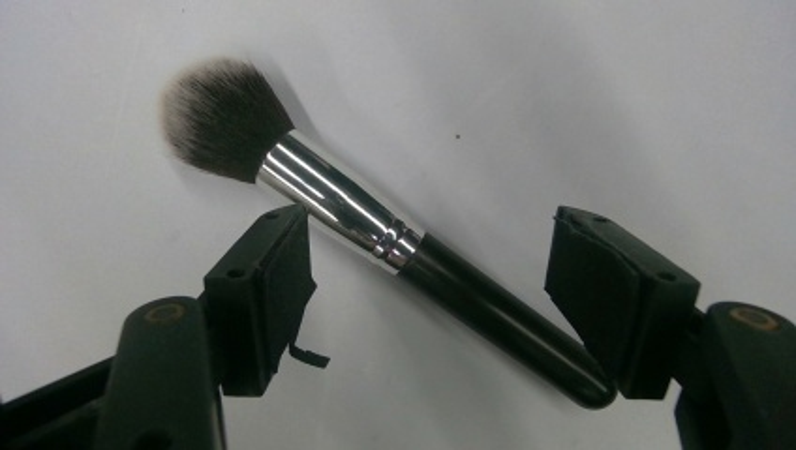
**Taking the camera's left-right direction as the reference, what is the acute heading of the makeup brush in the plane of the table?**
40°

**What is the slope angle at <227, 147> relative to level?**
29°

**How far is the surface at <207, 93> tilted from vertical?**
82°

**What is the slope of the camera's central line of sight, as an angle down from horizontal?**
87°

